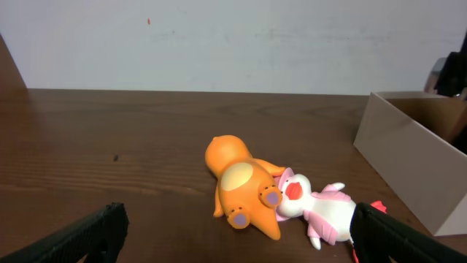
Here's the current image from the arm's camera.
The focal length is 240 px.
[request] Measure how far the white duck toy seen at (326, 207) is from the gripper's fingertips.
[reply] 19.6 centimetres.
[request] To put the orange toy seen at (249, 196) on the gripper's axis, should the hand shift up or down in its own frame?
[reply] Down.
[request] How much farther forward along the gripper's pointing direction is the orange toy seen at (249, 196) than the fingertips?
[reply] 12.0 centimetres.
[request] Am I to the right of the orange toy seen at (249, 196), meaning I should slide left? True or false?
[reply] False.
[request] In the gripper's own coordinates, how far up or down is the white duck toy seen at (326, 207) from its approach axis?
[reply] 11.5 centimetres down.
